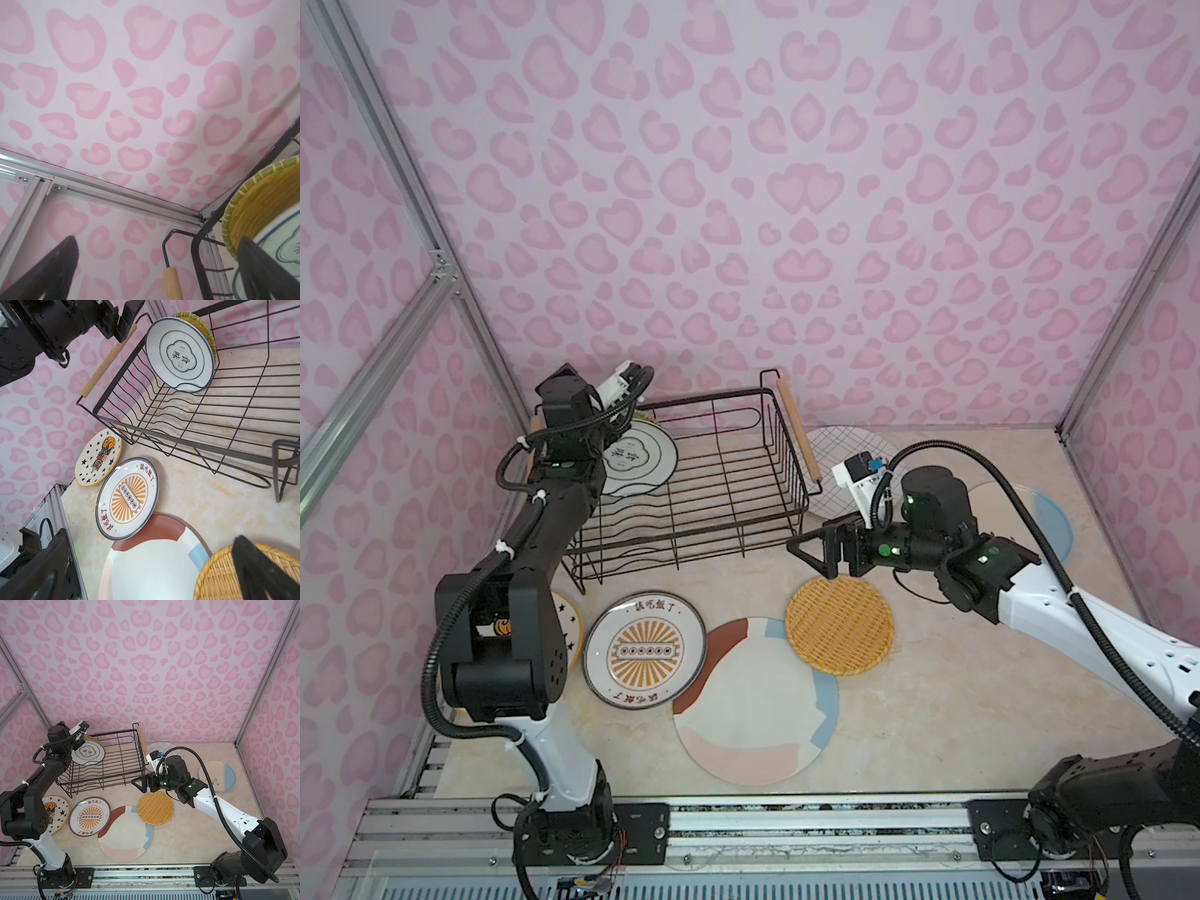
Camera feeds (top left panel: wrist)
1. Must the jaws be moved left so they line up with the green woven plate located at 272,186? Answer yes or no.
no
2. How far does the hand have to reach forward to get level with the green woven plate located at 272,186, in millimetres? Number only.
85
